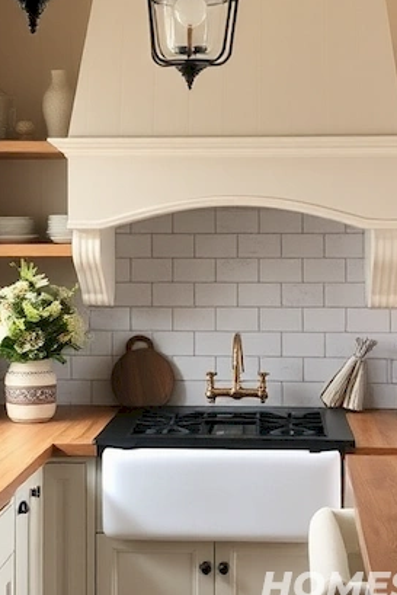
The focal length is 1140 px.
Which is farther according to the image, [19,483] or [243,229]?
[243,229]

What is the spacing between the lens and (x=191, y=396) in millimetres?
4585

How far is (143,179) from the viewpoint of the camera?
416 cm

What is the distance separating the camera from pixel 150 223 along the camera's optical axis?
4.58m

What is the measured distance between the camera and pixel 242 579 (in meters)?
3.82

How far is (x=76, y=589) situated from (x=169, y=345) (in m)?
1.11

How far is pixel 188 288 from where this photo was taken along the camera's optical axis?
4.57 m

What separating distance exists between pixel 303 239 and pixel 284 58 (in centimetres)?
76

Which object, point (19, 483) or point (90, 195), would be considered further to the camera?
point (90, 195)

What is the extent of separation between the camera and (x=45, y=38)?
4.61m

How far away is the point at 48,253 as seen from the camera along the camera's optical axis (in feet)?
14.2

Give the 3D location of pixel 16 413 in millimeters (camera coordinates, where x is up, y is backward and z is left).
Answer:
(-428, -4190, 670)

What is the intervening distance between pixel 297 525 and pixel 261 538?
13 cm

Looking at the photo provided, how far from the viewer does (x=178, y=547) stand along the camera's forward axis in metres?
3.83

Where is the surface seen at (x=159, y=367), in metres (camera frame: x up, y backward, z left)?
(-0.28, -4.54, 0.16)

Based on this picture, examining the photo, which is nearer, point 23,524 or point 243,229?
point 23,524

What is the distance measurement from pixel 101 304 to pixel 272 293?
2.26 ft

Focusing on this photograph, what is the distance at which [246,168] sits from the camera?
412cm

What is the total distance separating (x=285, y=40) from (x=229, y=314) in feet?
3.67

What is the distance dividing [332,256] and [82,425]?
1205mm

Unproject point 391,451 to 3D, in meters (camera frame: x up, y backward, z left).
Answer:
(-0.50, -3.72, -0.63)
